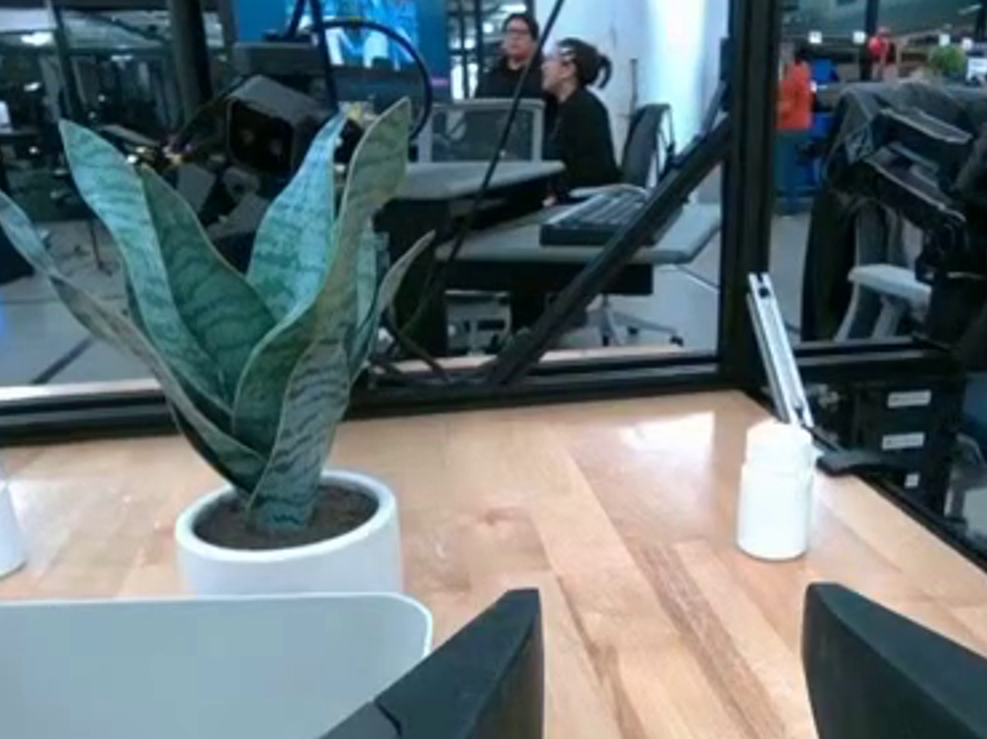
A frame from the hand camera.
Tell me the sideways offset of the basket located at (46, 681) relative to the end effector. [cm] Round it. Positive means right. -> -20
In the direction the gripper is pointing, how far off is the basket located at (46, 681) in cm? Round it. -> 16
